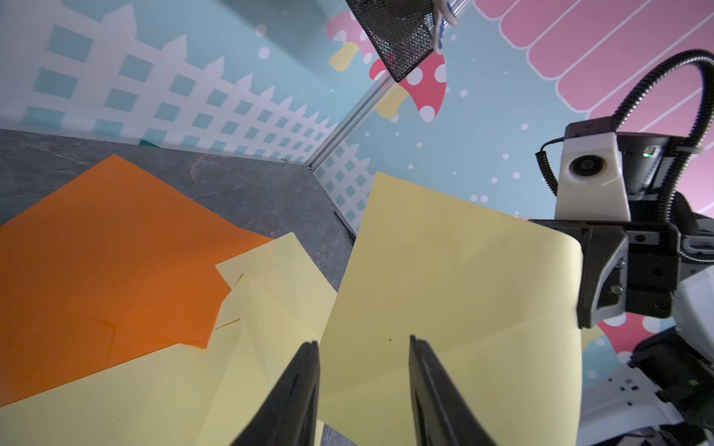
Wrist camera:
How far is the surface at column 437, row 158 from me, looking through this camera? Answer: about 738 mm
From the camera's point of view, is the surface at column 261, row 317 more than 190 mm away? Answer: yes
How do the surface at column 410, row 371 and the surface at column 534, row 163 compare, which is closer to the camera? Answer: the surface at column 410, row 371
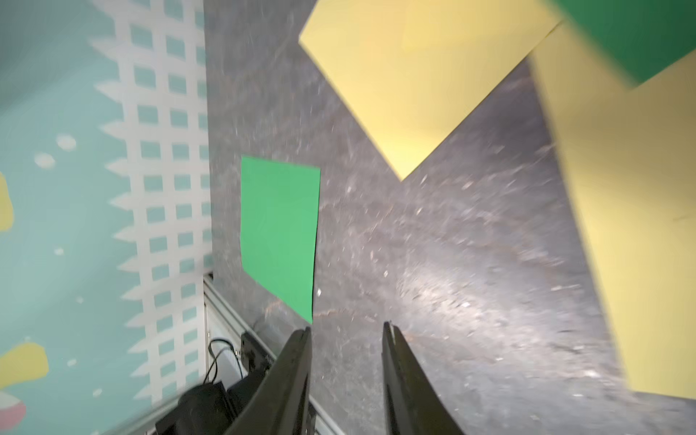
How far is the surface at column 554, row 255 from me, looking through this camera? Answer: about 149 mm
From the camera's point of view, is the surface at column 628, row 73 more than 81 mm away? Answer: yes
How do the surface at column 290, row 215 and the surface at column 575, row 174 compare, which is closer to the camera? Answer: the surface at column 575, row 174
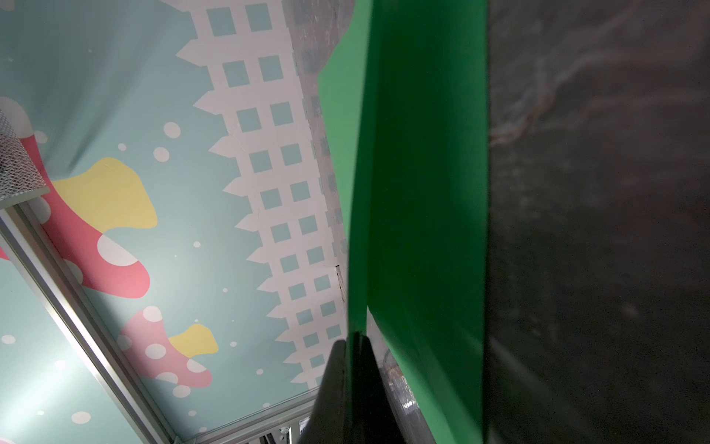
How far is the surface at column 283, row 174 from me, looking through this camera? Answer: about 418 mm
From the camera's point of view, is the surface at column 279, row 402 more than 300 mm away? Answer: yes
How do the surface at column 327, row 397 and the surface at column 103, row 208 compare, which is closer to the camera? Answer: the surface at column 327, row 397
